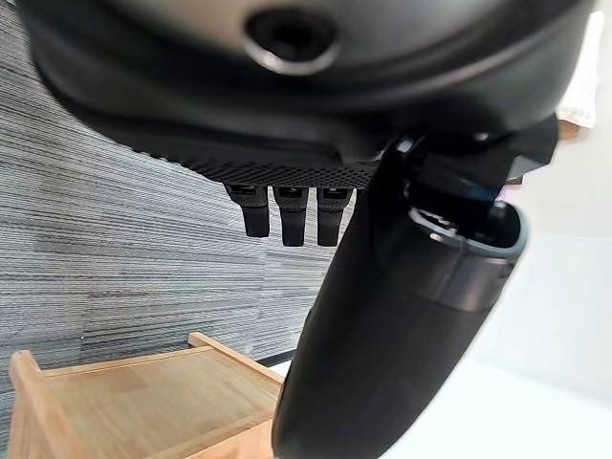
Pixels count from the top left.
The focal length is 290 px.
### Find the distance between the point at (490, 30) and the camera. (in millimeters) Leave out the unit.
40

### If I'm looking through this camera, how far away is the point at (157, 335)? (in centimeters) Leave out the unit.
66.5

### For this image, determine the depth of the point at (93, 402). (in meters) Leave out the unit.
0.422

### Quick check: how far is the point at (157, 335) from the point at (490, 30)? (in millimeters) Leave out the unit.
779

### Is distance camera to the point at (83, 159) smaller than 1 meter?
Yes

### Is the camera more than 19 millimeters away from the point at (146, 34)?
Yes

